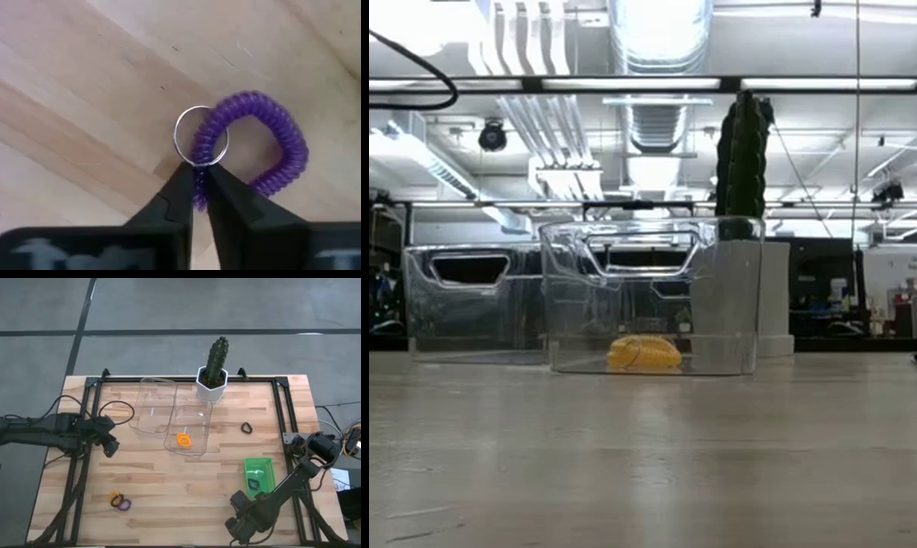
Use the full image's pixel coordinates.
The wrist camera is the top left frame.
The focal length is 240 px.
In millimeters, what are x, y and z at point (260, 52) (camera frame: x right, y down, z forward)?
(30, -31, 91)

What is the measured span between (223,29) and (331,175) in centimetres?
7.9

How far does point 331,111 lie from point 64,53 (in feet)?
0.351

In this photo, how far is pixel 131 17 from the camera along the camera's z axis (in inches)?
3.41

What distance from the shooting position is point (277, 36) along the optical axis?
89mm

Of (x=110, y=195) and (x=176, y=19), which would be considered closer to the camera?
(x=176, y=19)

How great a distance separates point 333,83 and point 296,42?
0.074ft

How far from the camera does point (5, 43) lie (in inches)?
3.53

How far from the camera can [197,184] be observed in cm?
10.5

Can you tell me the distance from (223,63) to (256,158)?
0.140 ft

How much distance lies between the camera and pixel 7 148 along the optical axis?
0.104m

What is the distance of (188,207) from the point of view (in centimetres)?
6.7

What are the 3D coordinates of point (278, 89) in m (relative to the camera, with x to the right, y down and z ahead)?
(0.038, -0.018, 0.095)

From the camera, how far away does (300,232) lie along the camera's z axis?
39 millimetres

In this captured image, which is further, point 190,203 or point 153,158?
point 153,158

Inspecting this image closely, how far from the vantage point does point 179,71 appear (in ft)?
0.305
